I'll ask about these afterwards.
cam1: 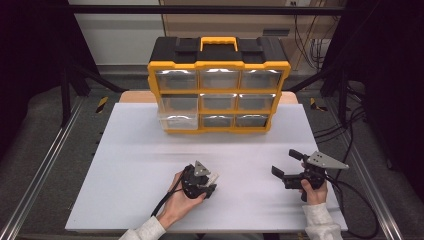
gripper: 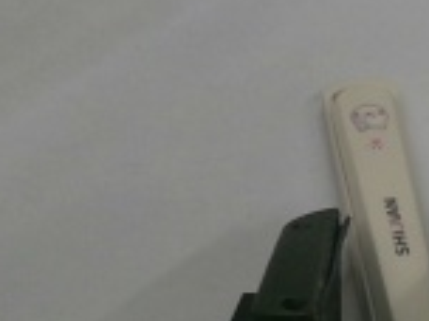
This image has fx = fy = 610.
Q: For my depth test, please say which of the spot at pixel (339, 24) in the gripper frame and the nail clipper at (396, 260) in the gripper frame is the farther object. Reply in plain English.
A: Between the spot at pixel (339, 24) in the gripper frame and the nail clipper at (396, 260) in the gripper frame, the more distant from the lens is the spot at pixel (339, 24) in the gripper frame.
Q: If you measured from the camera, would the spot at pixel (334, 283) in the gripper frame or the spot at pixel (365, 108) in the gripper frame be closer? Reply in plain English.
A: Between the spot at pixel (334, 283) in the gripper frame and the spot at pixel (365, 108) in the gripper frame, the one closer to the camera is the spot at pixel (334, 283) in the gripper frame.
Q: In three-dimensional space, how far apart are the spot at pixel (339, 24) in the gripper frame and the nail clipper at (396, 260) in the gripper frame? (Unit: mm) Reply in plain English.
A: The 3D distance between the spot at pixel (339, 24) in the gripper frame and the nail clipper at (396, 260) in the gripper frame comes to 63 mm.
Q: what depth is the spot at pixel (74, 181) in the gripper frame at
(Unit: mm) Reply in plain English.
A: The range from the camera to the spot at pixel (74, 181) in the gripper frame is 129 mm.
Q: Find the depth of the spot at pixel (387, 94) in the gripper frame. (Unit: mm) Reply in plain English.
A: The camera's distance to the spot at pixel (387, 94) in the gripper frame comes out to 120 mm.
